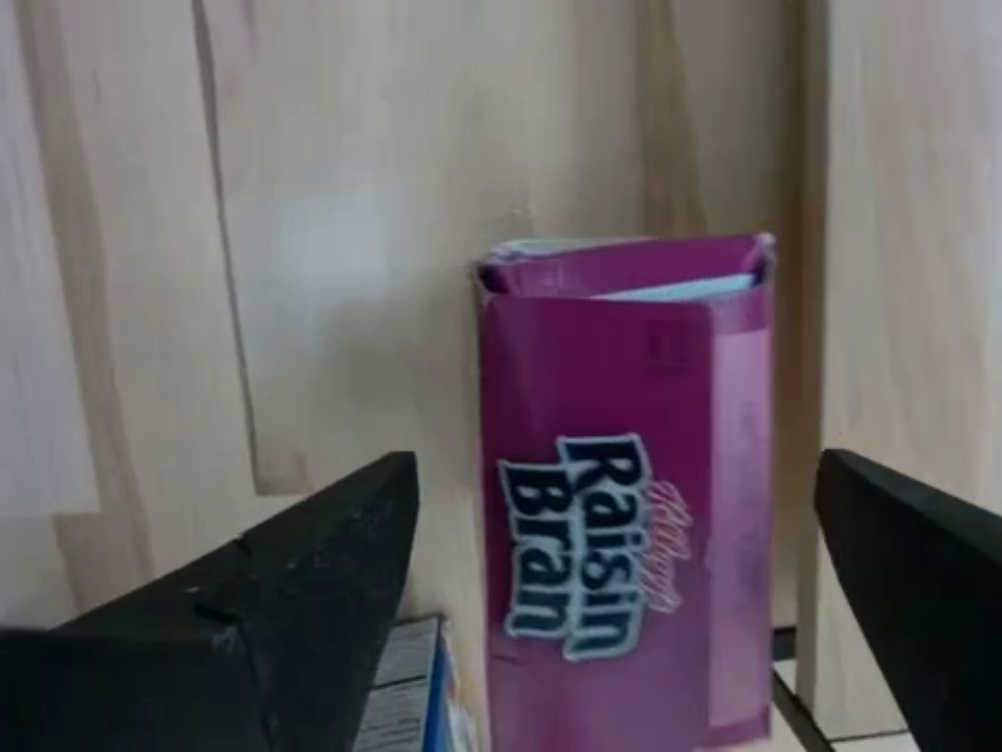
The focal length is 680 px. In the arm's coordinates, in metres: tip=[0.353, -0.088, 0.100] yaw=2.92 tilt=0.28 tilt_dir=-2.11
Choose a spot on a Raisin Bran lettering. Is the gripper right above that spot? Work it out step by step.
Raisin Bran lettering: at (577, 502)
Spot straight below the gripper: (634, 488)
Gap right in the picture ~ -0.011 m
Gap up in the picture ~ 0.005 m (measured in the arm's xy plane; from this camera angle, the point appears below the landing spot)
Picture right, in the arm's axes = (cos(yaw), sin(yaw)) = (cos(2.92), sin(2.92)) = (-0.976, 0.220)
Picture up, in the arm's axes = (-sin(yaw), cos(yaw)) = (-0.220, -0.976)
Move = gap right * picture right + gap up * picture up = -0.011 * (-0.976, 0.220) + 0.005 * (-0.220, -0.976) = (0.010, -0.007) m
New position = tip + move = (0.353, -0.088) + (0.010, -0.007) = (0.363, -0.095) m
Length of the move = sqrt(0.010**2 + (-0.007)**2) = 0.012 m
Lined up (within 0.02 m)? 0.012 < 0.02, so yes
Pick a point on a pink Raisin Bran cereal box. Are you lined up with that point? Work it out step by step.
Pink Raisin Bran cereal box: at (627, 385)
Spot straight below the gripper: (634, 488)
Gap right in the picture ~ -0.005 m
Gap up in the picture ~ 0.019 m
Picture right, in the arm's axes = (cos(yaw), sin(yaw)) = (cos(2.92), sin(2.92)) = (-0.976, 0.220)
Picture up, in the arm's axes = (-sin(yaw), cos(yaw)) = (-0.220, -0.976)
Move = gap right * picture right + gap up * picture up = -0.005 * (-0.976, 0.220) + 0.019 * (-0.220, -0.976) = (0.001, -0.020) m
New position = tip + move = (0.353, -0.088) + (0.001, -0.020) = (0.354, -0.108) m
Length of the move = sqrt(0.001**2 + (-0.020)**2) = 0.02002 m
Lined up (within 0.02 m)? 0.02002 >= 0.02, so no
